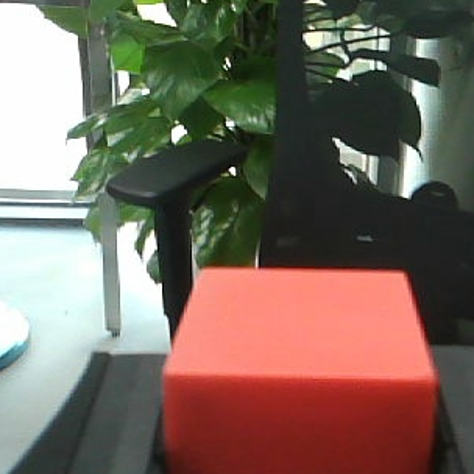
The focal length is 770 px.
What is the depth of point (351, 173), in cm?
108.2
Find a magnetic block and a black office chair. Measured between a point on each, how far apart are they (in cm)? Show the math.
Magnetic block: pixel (298, 428), depth ≈ 8.4 cm
Black office chair: pixel (462, 139), depth ≈ 103.9 cm
Gap in the image plane ≈ 25.0 cm
Depth gap = 103.9 − 8.4 = 95.5 cm
Distance = √(gap in the image plane² + depth gap²) = √(25.0² + 95.5²) = 98.7 cm
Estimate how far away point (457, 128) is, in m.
1.041
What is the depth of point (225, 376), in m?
0.083
